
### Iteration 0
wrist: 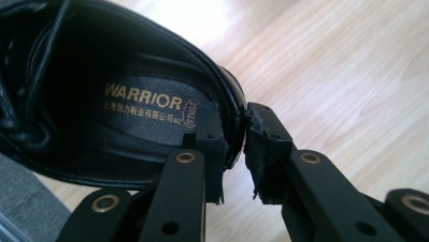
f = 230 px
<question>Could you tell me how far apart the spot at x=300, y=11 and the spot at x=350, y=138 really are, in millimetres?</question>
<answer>133 mm</answer>
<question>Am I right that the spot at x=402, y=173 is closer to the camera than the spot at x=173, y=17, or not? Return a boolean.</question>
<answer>false</answer>
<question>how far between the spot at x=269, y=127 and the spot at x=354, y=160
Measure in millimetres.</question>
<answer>195 mm</answer>
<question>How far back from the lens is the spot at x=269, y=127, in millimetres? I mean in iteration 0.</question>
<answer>89 mm</answer>
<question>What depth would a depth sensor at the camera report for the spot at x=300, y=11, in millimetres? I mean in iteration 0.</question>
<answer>212 mm</answer>

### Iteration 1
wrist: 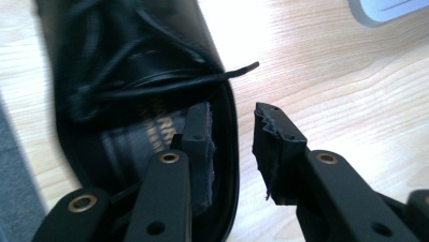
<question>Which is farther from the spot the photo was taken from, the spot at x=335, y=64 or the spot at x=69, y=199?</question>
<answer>the spot at x=335, y=64</answer>
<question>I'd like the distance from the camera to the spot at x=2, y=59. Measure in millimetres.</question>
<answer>171 mm</answer>
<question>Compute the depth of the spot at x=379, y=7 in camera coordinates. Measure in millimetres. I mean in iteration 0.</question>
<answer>227 mm</answer>
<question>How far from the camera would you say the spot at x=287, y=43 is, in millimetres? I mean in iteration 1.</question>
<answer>205 mm</answer>
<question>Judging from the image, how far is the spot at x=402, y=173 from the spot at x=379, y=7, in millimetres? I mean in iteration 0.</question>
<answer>173 mm</answer>
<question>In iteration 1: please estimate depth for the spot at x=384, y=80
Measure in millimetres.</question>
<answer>226 mm</answer>
